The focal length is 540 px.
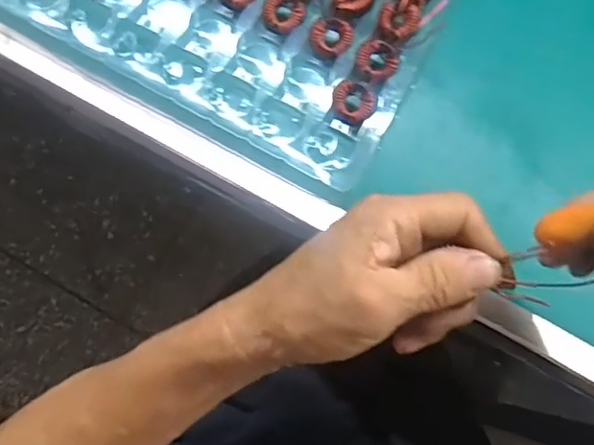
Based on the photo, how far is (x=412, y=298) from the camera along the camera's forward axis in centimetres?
22.9

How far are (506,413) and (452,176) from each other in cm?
76.1

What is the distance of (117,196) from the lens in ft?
3.38

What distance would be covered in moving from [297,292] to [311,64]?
0.529 feet

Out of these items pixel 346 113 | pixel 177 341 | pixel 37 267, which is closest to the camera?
pixel 177 341

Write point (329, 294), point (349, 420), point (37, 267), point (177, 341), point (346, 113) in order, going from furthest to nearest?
point (37, 267), point (349, 420), point (346, 113), point (177, 341), point (329, 294)

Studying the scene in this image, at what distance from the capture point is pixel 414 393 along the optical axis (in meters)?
0.58

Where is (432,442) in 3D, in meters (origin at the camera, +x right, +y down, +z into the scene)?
(0.135, 0.215, 0.570)

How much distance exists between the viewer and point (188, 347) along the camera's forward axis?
0.26 m

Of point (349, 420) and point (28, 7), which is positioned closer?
point (28, 7)

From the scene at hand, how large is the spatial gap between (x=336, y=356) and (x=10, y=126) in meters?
1.01

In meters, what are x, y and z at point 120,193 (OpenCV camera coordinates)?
(-0.334, -0.059, 1.033)

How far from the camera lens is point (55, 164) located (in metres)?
1.04

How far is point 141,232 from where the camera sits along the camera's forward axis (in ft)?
3.37

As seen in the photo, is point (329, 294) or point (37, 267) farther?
point (37, 267)

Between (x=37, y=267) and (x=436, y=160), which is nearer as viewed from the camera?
(x=436, y=160)

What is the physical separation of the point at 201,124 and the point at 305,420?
0.744 ft

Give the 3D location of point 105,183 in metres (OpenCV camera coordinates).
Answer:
(-0.363, -0.077, 1.033)

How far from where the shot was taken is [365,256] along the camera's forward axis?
235 mm

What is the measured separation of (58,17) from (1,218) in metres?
0.80

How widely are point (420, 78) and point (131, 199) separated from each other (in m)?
0.79

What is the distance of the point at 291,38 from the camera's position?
1.102 feet

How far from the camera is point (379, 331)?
23.4 cm
